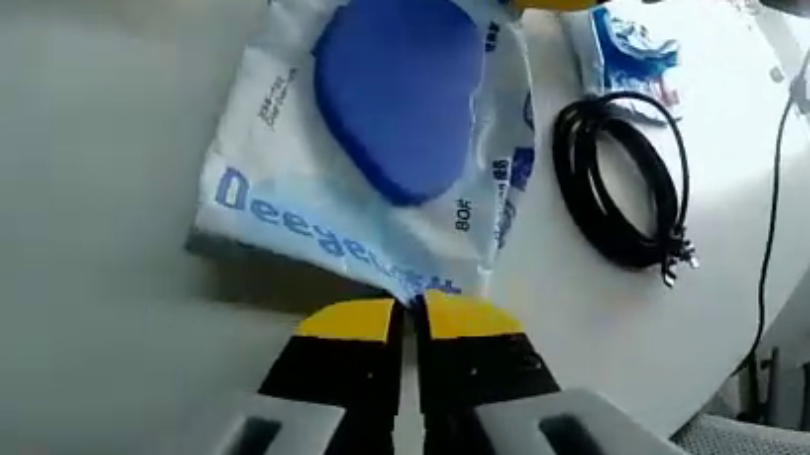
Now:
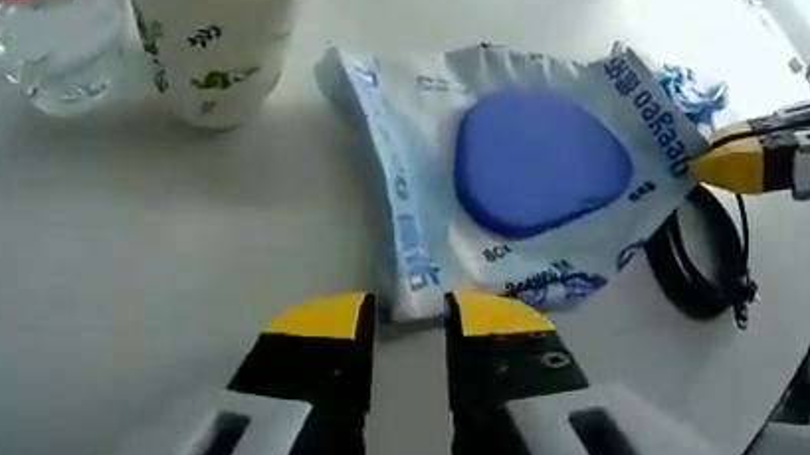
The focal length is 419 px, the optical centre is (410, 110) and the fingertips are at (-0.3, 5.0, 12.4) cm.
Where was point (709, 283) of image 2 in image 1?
[637, 232]
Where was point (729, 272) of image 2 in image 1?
[661, 223]
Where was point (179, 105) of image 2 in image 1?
out of view
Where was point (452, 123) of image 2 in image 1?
[332, 2]
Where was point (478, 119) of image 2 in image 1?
[358, 6]
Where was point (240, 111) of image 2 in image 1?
out of view
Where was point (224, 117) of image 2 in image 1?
out of view
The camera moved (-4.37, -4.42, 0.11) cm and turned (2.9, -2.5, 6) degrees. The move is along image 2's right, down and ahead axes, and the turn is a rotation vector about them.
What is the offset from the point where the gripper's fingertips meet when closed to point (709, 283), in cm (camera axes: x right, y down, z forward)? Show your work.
Same point in image 1: (637, 232)
Lens distortion: too large to triangulate
Estimated depth ≈ 18.4 cm
Right of the camera ≈ 17.7 cm
Down from the camera ≈ 10.2 cm
From the fingertips = (right, down, depth) - fingertips = (17.7, 10.2, 18.4) - (-0.3, 5.0, 12.4) = (18.0, 5.2, 6.0) cm
Is that point where the fingertips would close? no
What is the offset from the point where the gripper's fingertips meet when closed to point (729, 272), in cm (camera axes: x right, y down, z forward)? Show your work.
Same point in image 1: (661, 223)
Lens distortion: too large to triangulate
Estimated depth ≈ 20.4 cm
Right of the camera ≈ 21.5 cm
Down from the camera ≈ 10.8 cm
From the fingertips = (right, down, depth) - fingertips = (21.5, 10.8, 20.4) - (-0.3, 5.0, 12.4) = (21.8, 5.8, 8.0) cm
Is that point where the fingertips would close? no
